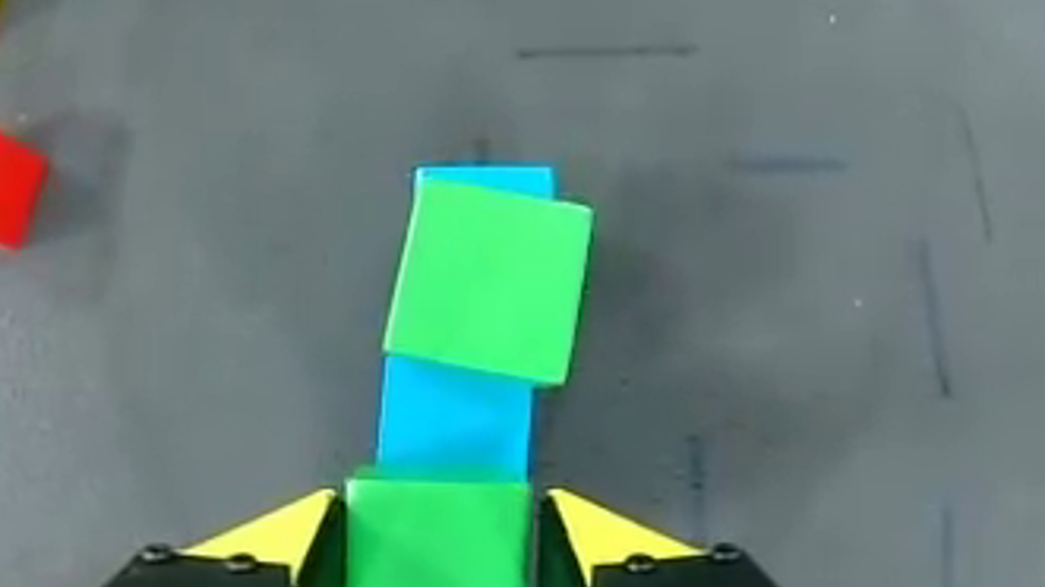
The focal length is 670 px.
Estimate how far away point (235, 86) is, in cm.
18.0
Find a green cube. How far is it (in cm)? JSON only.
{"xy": [490, 279], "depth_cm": 10.7}
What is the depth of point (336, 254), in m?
0.168
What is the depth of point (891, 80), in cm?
17.5
